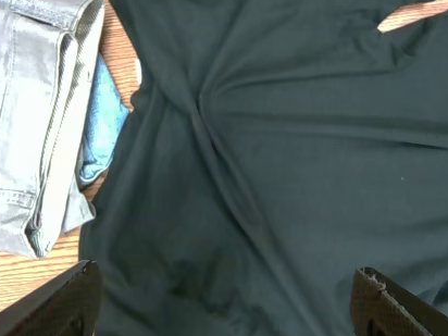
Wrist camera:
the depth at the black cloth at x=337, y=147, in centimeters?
About 36.3 cm
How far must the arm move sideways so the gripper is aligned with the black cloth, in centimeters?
11.2 cm right
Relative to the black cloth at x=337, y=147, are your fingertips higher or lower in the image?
Lower
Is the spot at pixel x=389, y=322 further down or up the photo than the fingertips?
Down
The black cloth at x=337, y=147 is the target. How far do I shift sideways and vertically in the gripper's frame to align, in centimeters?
11.2 cm right, 8.0 cm down
